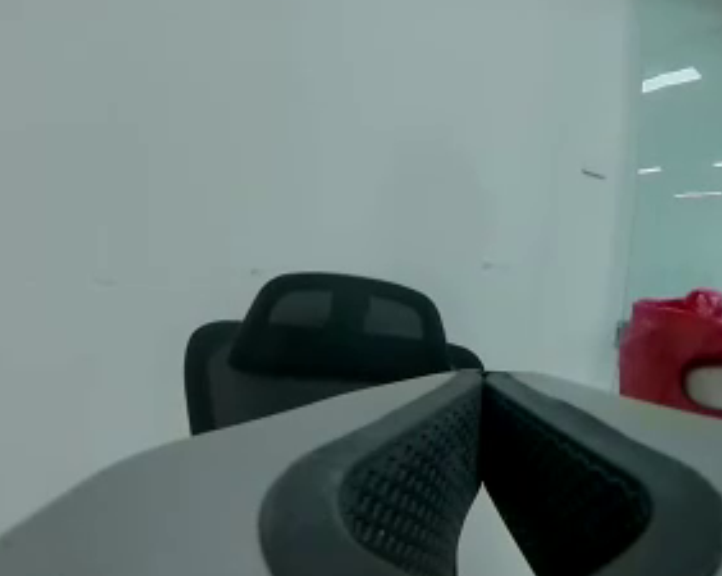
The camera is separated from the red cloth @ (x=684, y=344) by 158 millimetres.
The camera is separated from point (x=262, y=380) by 713 millimetres.
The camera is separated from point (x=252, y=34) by 679 millimetres.
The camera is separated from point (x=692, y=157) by 879 millimetres.
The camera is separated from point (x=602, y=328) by 935 millimetres.
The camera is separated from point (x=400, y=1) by 707 millimetres.
